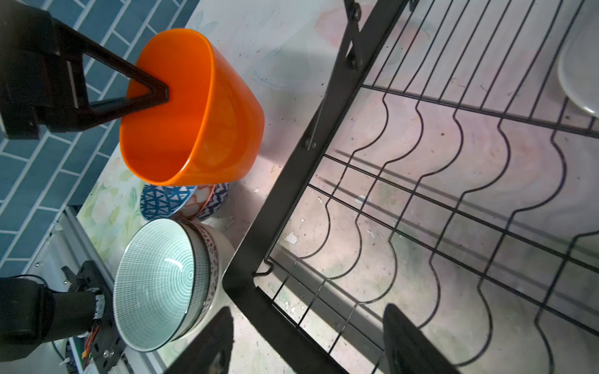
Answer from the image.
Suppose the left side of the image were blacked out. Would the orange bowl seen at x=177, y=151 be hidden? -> yes
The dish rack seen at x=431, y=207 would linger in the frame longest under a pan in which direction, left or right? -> right
